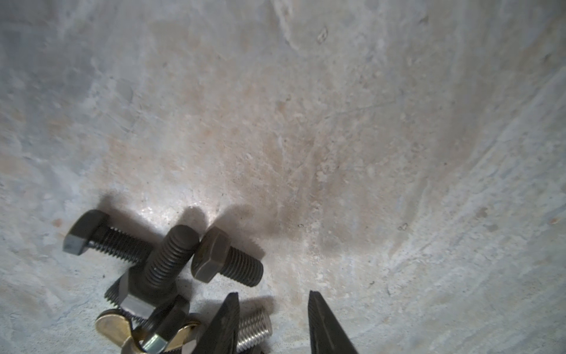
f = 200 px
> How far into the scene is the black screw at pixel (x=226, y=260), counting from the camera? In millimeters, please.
95 millimeters
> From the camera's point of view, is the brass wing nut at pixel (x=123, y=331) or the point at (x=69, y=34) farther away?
the brass wing nut at pixel (x=123, y=331)
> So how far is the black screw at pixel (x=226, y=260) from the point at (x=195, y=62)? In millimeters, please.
80 millimeters
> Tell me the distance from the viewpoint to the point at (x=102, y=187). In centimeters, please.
9.5 centimeters
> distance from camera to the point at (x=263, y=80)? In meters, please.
0.080 meters
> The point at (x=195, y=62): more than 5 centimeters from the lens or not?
yes
